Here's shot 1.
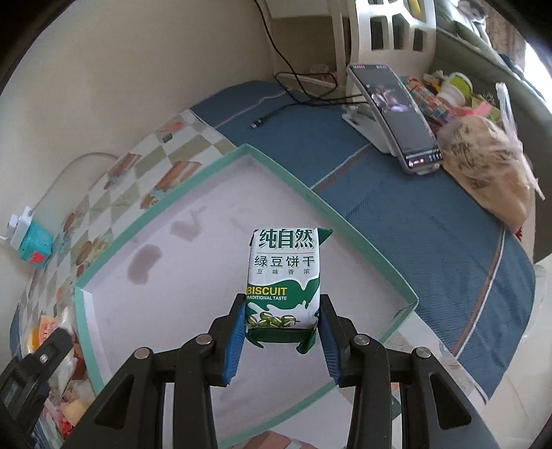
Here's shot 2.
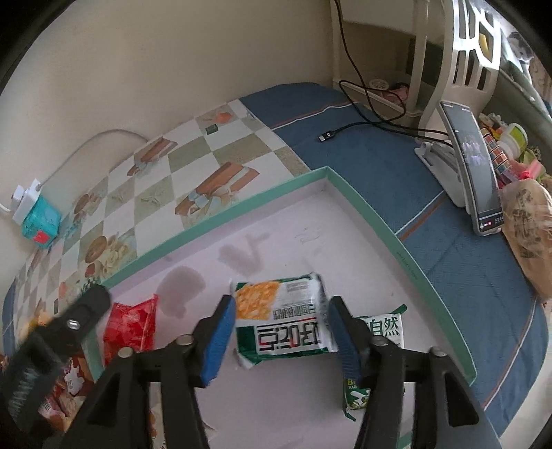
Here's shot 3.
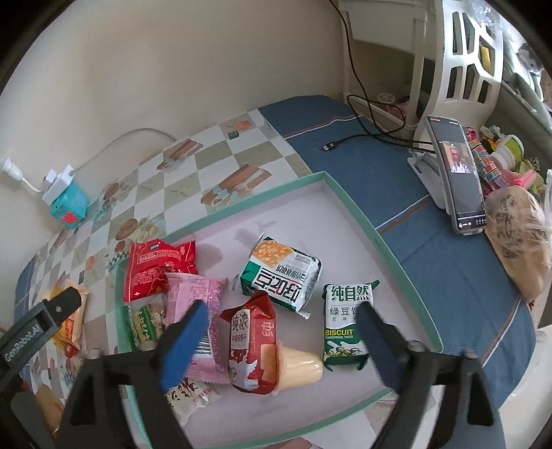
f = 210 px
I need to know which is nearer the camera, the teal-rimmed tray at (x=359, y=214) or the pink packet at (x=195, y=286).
the pink packet
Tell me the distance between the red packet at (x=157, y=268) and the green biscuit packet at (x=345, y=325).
approximately 188 millimetres
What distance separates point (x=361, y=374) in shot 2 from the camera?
approximately 61 millimetres
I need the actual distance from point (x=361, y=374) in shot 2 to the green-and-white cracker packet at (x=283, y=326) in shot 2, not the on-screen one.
approximately 72 millimetres
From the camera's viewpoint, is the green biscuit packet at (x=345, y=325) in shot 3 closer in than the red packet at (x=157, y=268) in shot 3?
yes
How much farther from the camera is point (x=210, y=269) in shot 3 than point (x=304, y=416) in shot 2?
110 millimetres
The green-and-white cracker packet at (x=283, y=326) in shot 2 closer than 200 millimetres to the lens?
yes
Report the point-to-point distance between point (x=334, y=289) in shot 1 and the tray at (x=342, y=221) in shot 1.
approximately 54 millimetres
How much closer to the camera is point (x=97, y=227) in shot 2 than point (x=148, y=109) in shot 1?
92 millimetres
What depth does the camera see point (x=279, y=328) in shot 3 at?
approximately 186 millimetres
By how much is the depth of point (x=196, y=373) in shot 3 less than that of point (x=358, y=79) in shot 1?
50 millimetres
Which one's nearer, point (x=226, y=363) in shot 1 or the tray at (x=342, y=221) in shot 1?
point (x=226, y=363) in shot 1
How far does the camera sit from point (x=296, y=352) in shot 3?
approximately 148 millimetres
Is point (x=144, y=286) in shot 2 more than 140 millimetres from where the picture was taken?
yes
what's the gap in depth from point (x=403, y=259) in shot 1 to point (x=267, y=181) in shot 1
approximately 61 millimetres
